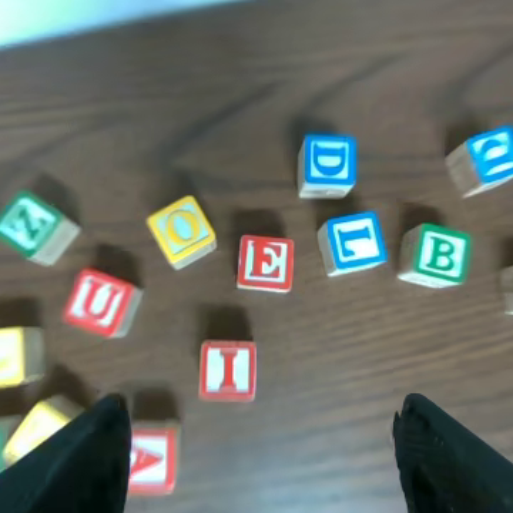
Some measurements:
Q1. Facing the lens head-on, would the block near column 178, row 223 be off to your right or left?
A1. Right

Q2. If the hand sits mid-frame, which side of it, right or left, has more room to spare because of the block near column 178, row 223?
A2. Right

